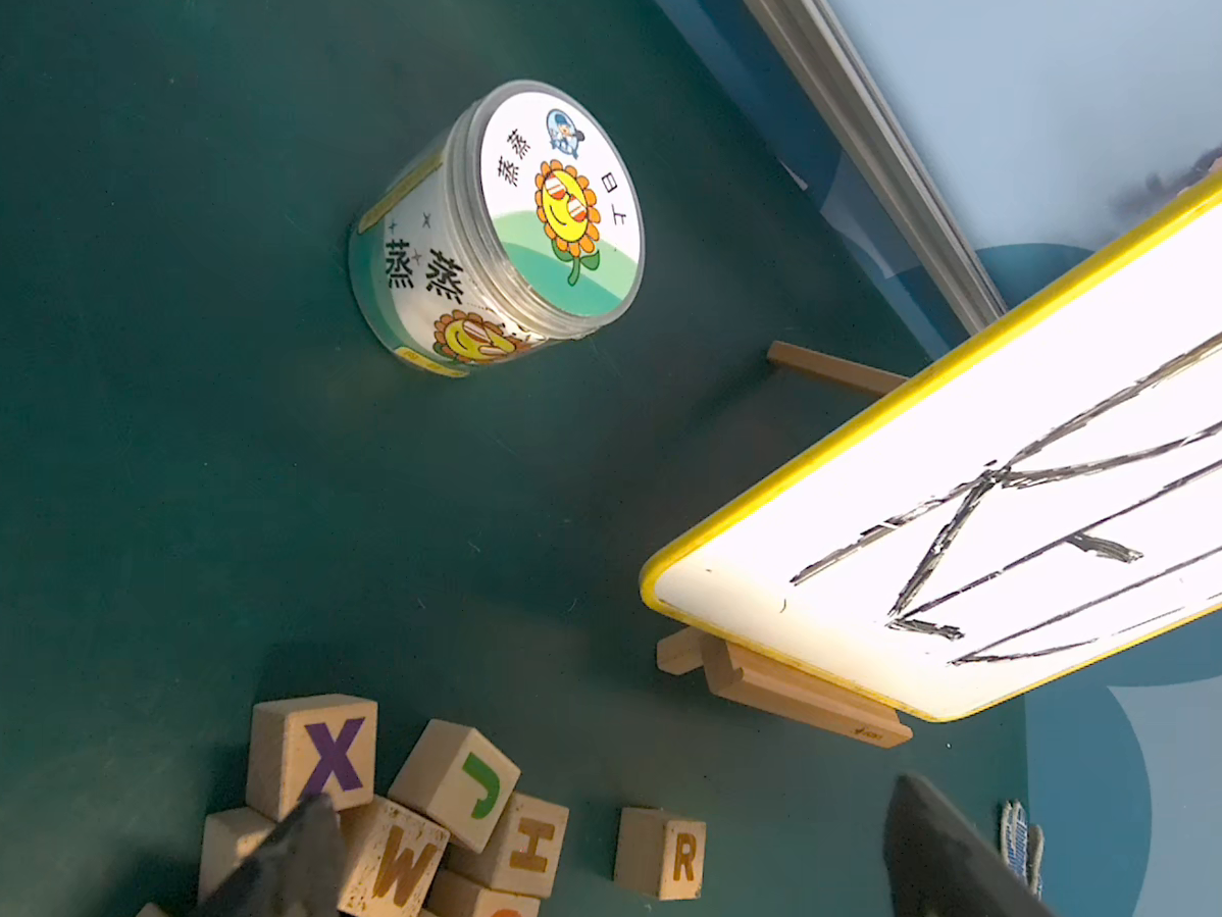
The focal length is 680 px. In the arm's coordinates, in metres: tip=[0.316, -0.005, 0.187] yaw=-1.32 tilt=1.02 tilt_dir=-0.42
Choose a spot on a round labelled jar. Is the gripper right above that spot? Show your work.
Round labelled jar: at (496, 248)
Where the gripper would land: (206, 694)
Error right in the picture ≈ 0.039 m
Error up in the picture ≈ 0.125 m
Picture right, in the arm's axes = (cos(yaw), sin(yaw)) = (cos(-1.32), sin(-1.32)) = (0.248, -0.969)
Picture up, in the arm's axes = (-sin(yaw), cos(yaw)) = (0.969, 0.248)
Move = error right * picture right + error up * picture up = 0.039 * (0.248, -0.969) + 0.125 * (0.969, 0.248) = (0.131, -0.007) m
Target = tip + move = (0.316, -0.005) + (0.131, -0.007) = (0.447, -0.012) m
Distance to move = sqrt(0.131^2 + (-0.007)^2) = 0.131 m
Lined up (within 0.02 m)? 0.131 >= 0.02, so no
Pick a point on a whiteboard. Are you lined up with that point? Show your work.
Whiteboard: at (1163, 444)
Where the gripper would land: (206, 694)
Error right in the picture ≈ 0.263 m
Error up in the picture ≈ 0.081 m
Picture right, in the arm's axes = (cos(yaw), sin(yaw)) = (cos(-1.32), sin(-1.32)) = (0.248, -0.969)
Picture up, in the arm's axes = (-sin(yaw), cos(yaw)) = (0.969, 0.248)
Move = error right * picture right + error up * picture up = 0.263 * (0.248, -0.969) + 0.081 * (0.969, 0.248) = (0.144, -0.235) m
Target = tip + move = (0.316, -0.005) + (0.144, -0.235) = (0.460, -0.240) m
Distance to move = sqrt(0.144^2 + (-0.235)^2) = 0.276 m
Lined up (within 0.02 m)? 0.276 >= 0.02, so no
